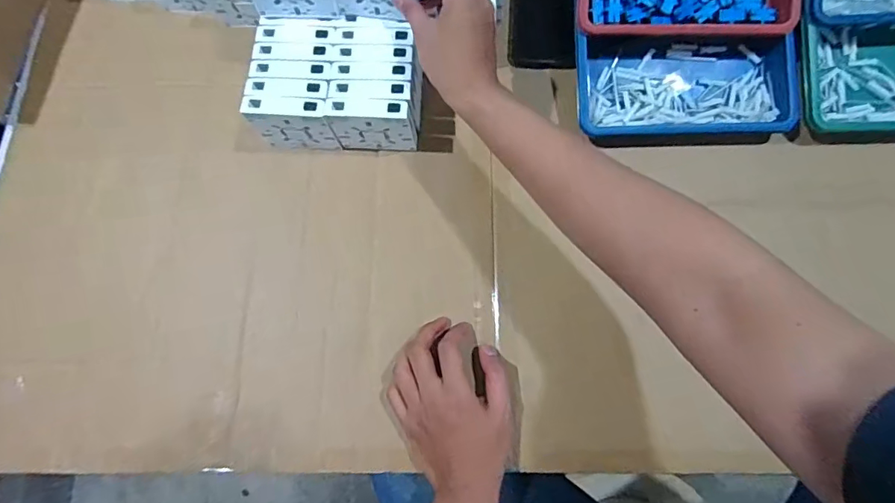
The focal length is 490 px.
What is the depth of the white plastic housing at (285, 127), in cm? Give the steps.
Edge pixels: (243, 97), (341, 149)
Physical size ≈ 12.3 cm
Size in pixels = √((341 − 243)² + (149 − 97)²) = 111 px
Distance from the camera = focal length × physical size / size in pixels = 490 × 12.3 / 111 = 54.3 cm
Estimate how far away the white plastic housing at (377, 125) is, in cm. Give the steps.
Edge pixels: (324, 117), (419, 119)
Physical size ≈ 10.6 cm
Size in pixels = √((419 − 324)² + (119 − 117)²) = 95 px
Distance from the camera = focal length × physical size / size in pixels = 490 × 10.6 / 95 = 54.7 cm
